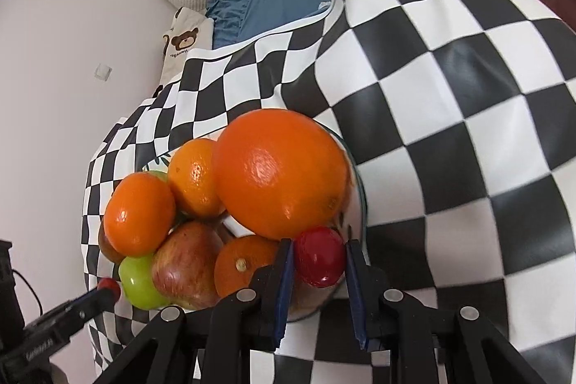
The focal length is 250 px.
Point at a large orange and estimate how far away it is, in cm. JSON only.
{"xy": [280, 168], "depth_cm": 12.4}
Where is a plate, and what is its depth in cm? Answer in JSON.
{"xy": [307, 298], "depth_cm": 14.4}
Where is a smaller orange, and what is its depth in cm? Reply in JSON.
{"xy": [243, 255], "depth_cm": 13.2}
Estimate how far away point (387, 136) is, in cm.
14.8
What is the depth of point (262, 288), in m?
0.081
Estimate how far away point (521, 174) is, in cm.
9.9
